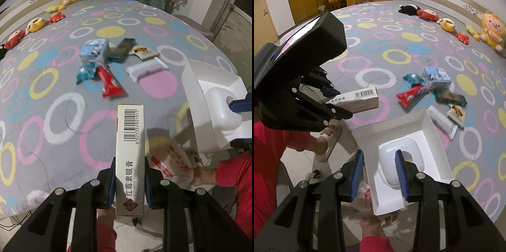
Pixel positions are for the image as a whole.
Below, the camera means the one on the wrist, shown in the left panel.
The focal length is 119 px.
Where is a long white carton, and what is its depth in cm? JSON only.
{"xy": [130, 155], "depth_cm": 9.4}
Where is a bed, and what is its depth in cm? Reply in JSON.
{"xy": [34, 116], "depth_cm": 21.2}
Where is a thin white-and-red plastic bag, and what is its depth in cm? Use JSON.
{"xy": [172, 165], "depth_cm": 55.5}
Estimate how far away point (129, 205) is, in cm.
8.3
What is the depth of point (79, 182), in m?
0.190
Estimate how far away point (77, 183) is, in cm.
18.9
